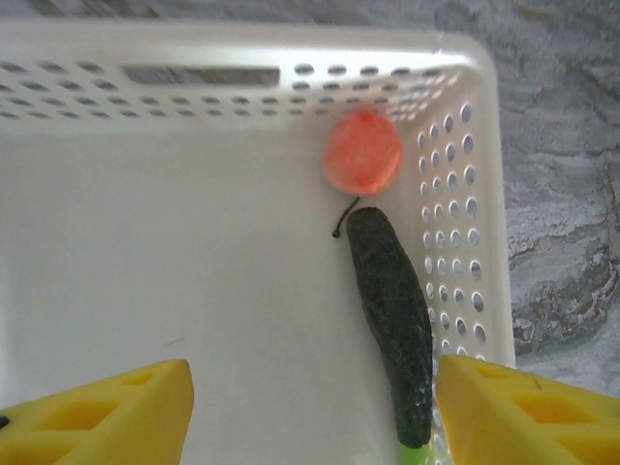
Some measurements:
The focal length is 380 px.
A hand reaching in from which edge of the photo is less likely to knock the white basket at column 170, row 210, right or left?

right

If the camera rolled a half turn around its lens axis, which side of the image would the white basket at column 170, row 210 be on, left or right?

right

